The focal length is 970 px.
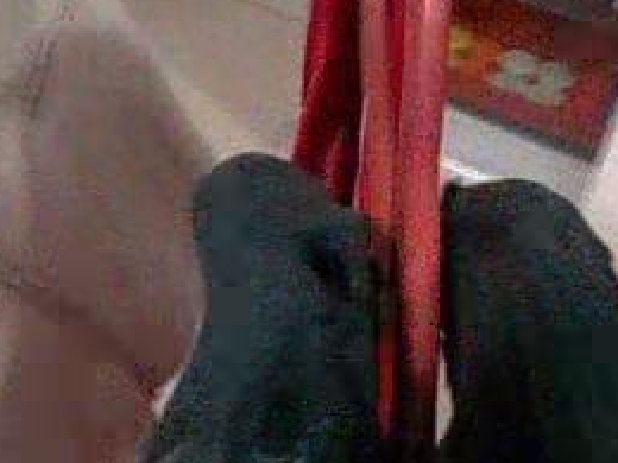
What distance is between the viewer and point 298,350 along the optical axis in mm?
69

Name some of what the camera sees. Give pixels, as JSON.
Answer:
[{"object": "red hanger", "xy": [412, 41]}]

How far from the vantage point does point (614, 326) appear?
0.073 meters

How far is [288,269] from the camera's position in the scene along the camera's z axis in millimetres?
76

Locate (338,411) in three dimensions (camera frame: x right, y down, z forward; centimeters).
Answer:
(0.2, 1.2, 6.7)

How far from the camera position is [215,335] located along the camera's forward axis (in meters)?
0.072

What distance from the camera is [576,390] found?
0.068 meters

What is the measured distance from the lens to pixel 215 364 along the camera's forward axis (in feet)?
0.228

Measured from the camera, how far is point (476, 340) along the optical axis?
75mm

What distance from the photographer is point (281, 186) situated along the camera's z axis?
88 mm
